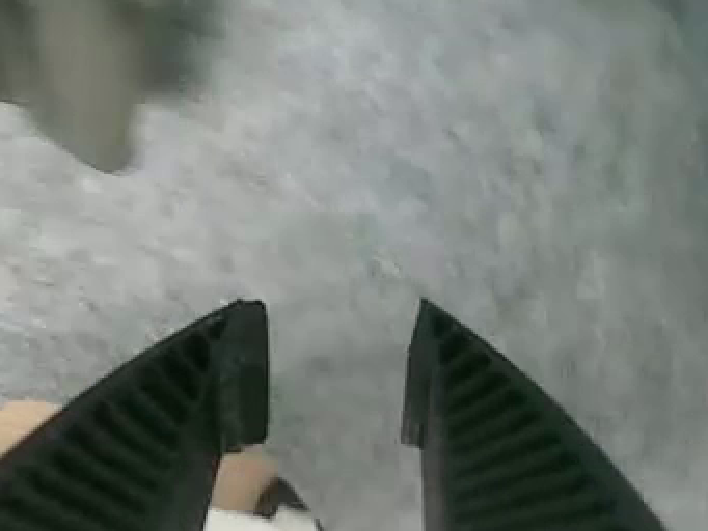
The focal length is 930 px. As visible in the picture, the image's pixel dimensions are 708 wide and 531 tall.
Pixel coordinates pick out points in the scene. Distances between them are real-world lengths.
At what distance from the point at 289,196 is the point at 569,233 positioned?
0.07 m

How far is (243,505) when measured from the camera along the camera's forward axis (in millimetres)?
260

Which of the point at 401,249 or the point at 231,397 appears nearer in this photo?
the point at 231,397

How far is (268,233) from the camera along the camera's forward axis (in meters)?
0.23

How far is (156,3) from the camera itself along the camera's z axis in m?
0.20

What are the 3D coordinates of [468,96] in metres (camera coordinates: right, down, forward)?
(0.026, -0.038, 0.210)

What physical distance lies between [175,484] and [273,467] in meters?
0.16

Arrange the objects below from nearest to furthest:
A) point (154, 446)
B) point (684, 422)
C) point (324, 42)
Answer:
point (154, 446)
point (324, 42)
point (684, 422)

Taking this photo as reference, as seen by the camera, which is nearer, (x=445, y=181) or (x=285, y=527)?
(x=445, y=181)

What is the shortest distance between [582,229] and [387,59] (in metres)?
0.06

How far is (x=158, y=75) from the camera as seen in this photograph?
20.7 cm

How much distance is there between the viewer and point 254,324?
0.13m

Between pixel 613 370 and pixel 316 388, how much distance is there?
0.08 m

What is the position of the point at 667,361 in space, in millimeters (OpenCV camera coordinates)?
(79, 24, 242)

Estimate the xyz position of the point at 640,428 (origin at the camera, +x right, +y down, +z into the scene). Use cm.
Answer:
(7.4, 4.2, 25.1)

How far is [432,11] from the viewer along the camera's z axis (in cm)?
20.1

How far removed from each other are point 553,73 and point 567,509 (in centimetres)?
13.2

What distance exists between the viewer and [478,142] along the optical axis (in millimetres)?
215

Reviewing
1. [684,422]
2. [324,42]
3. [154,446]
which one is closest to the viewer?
[154,446]

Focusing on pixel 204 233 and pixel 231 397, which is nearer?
pixel 231 397

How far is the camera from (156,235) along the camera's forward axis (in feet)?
0.74

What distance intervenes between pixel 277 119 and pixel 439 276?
0.06 metres

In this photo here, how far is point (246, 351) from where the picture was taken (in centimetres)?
12.5
